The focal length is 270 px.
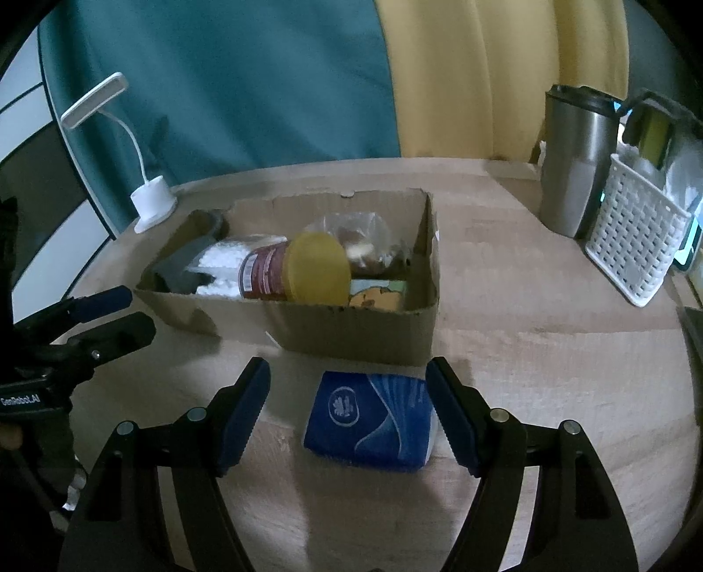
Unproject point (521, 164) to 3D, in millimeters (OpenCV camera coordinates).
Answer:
(298, -215, 363)

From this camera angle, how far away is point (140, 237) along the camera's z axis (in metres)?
0.423

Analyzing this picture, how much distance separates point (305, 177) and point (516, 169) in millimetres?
360

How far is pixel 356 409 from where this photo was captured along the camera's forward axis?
152 mm

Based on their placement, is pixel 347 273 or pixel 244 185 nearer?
pixel 347 273

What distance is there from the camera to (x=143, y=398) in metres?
0.191

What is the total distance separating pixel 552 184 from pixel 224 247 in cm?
33.8

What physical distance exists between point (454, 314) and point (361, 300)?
7.8 centimetres

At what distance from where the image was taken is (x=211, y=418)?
6.8 centimetres

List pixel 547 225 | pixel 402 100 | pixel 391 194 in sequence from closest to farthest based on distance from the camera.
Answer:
pixel 391 194 → pixel 547 225 → pixel 402 100

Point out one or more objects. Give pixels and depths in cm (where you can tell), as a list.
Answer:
- table (548, 351): 16.0 cm
- cardboard box (351, 331): 15.5 cm
- blue tissue pack (371, 421): 14.5 cm
- crumpled clear plastic bag (356, 240)

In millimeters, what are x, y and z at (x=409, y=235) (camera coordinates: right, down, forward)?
(51, -45, 224)

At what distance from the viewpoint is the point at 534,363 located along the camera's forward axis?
0.517 ft

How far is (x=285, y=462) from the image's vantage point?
148mm

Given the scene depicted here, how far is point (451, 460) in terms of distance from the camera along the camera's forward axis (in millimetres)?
131

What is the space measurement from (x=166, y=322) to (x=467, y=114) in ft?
1.621

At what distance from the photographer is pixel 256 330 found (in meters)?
0.183

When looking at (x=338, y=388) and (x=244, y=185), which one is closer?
(x=338, y=388)
